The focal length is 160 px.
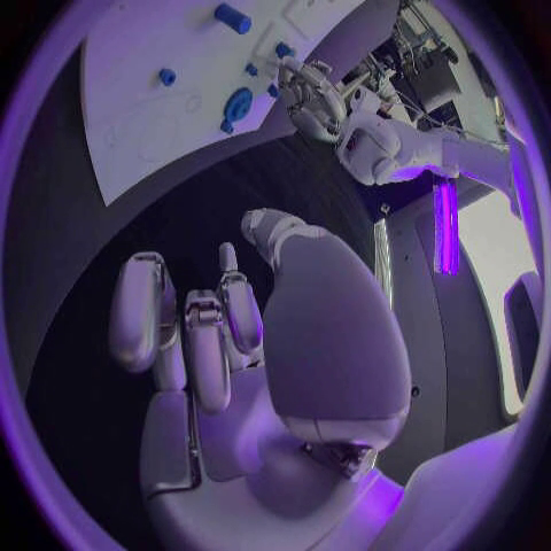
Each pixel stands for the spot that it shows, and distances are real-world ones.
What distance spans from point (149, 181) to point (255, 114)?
25.8 centimetres

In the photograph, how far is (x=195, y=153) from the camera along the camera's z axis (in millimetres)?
256

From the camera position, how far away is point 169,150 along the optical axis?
17.8cm

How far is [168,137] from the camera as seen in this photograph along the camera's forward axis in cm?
15.6

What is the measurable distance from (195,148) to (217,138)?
56mm

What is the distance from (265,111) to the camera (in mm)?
308

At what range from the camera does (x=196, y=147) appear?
230 mm

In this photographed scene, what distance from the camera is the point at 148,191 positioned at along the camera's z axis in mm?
210

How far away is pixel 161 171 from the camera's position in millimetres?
211

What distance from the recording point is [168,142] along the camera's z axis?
164 mm

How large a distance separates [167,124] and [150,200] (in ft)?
0.461

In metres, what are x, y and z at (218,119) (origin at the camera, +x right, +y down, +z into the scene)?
(-0.094, -0.224, 0.216)

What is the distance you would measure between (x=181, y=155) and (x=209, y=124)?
0.064 m

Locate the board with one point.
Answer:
[127, 103]

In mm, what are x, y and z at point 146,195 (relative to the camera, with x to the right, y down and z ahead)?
(-226, -116, 212)
